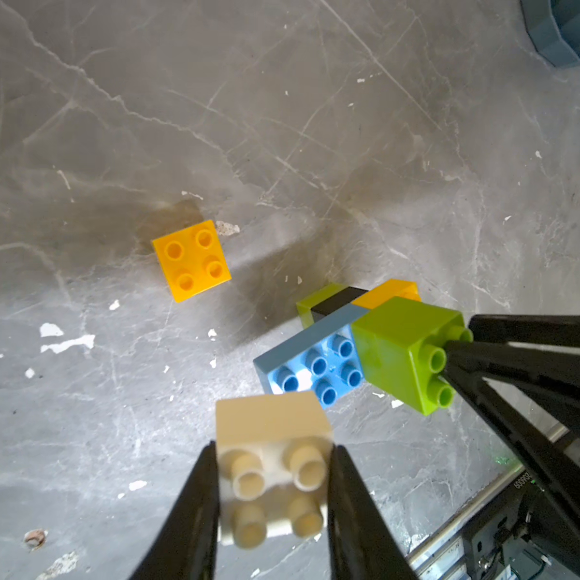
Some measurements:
The yellow lego brick seen at x=189, y=250 has a width of 31 mm.
